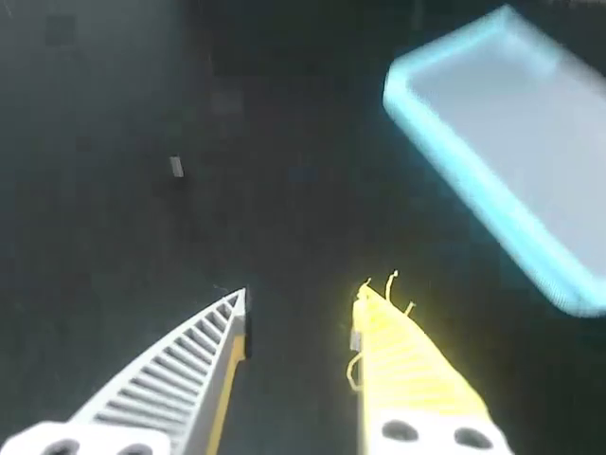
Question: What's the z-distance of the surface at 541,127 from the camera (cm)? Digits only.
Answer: 30.4

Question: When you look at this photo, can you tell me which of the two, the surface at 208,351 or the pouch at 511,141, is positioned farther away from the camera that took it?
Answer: pouch at 511,141

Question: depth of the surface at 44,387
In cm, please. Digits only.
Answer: 23.9

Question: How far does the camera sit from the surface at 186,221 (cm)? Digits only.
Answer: 27.9

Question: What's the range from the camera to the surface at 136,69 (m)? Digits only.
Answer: 0.339

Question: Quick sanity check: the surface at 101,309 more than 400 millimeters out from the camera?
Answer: Nope

